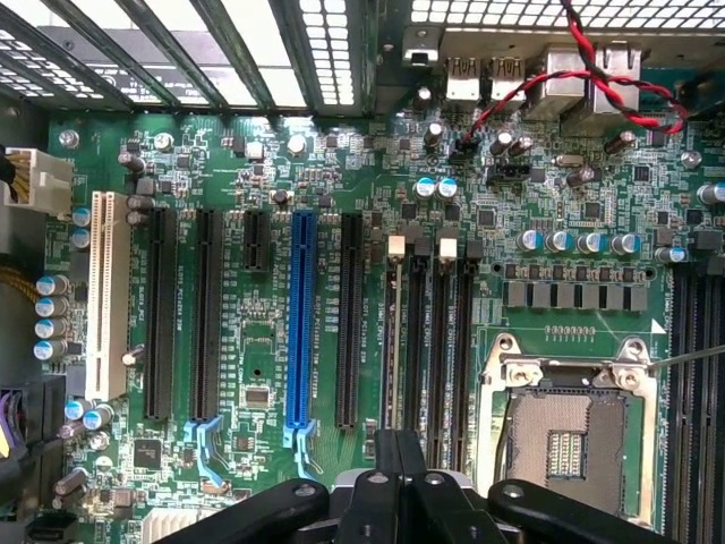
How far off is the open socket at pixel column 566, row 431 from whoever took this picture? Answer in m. 0.191 metres
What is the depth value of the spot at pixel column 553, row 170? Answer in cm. 19.3 centimetres
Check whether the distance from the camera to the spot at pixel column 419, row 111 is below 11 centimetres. no
